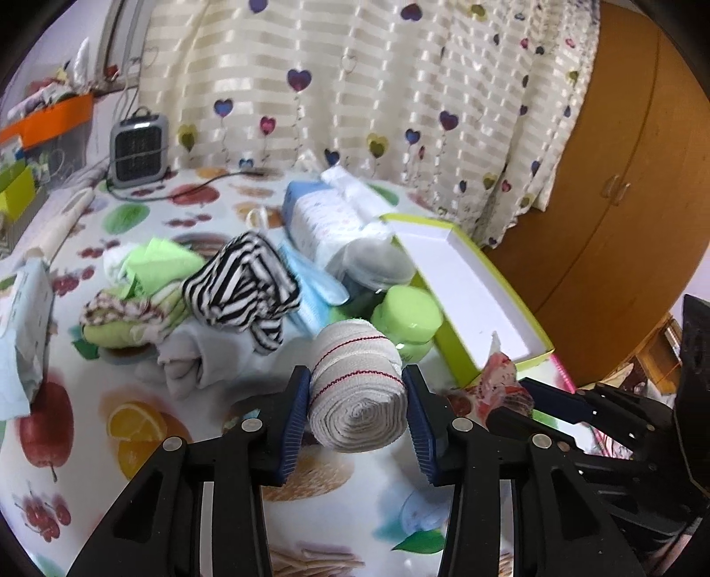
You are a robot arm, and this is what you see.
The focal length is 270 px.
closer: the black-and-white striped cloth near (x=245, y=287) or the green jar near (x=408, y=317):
The black-and-white striped cloth.
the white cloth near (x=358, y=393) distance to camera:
4 in.
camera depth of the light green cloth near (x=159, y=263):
6 in.
